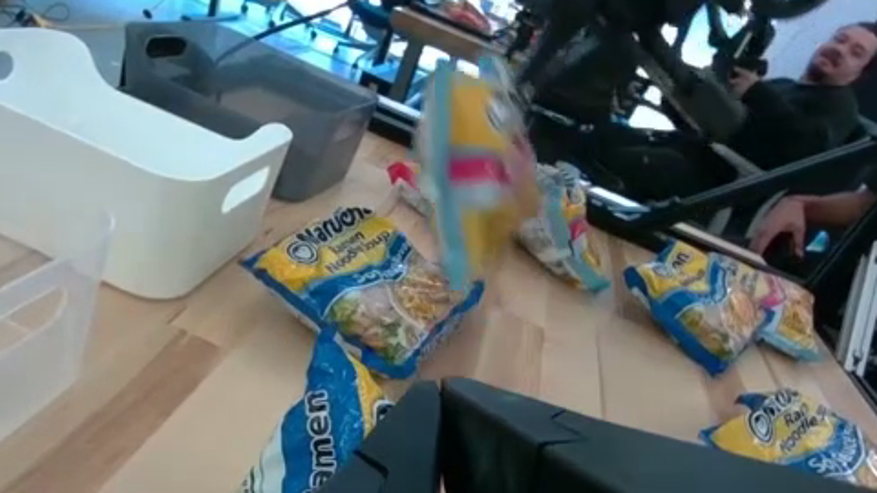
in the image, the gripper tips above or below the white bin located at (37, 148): below
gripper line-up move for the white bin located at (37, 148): 18.7 centimetres left, 2.8 centimetres up
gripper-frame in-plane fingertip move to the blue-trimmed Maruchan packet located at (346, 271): 3.3 centimetres left, 5.1 centimetres down
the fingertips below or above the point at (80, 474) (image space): above
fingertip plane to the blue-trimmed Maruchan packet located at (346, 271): 25.6 centimetres
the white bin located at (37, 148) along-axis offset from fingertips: 21.2 centimetres
